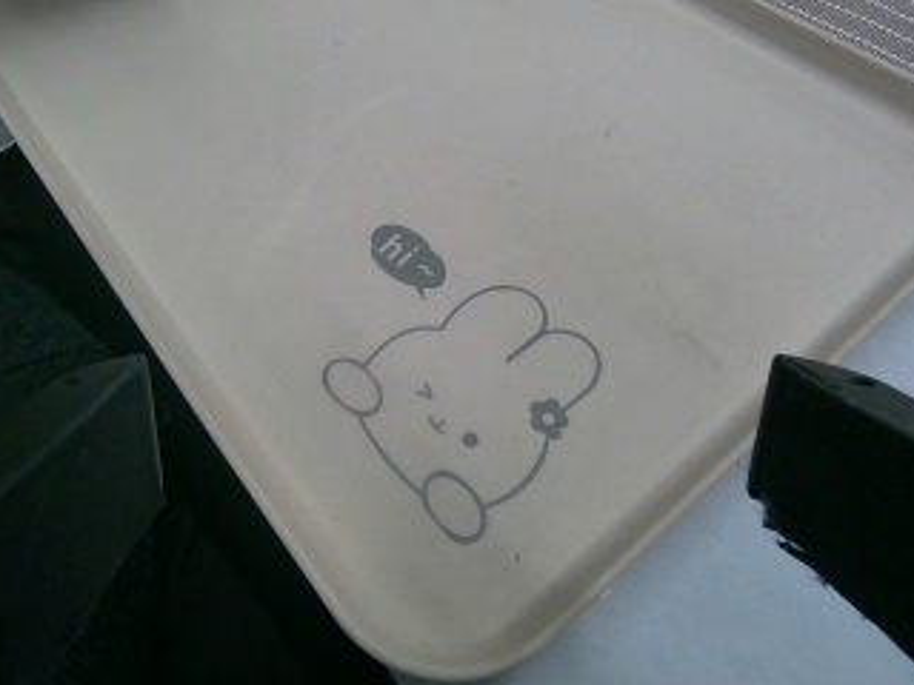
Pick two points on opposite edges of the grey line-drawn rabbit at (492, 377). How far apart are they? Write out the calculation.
Physical size ≈ 6.7 cm
Endpoints: (386, 464), (552, 329)
Size in the image = √((552 - 386)² + (464 - 329)²) = 214 px
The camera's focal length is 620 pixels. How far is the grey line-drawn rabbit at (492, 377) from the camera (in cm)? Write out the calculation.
Depth = focal length · physical size / size in the image = 620 · 6.7 / 214 = 19.4 cm
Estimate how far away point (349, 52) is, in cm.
26.8
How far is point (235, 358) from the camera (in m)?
0.20
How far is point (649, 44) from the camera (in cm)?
25.6
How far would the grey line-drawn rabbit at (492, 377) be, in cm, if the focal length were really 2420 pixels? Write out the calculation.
Depth = focal length · physical size / size in the image = 2420 · 6.7 / 214 = 75.8 cm
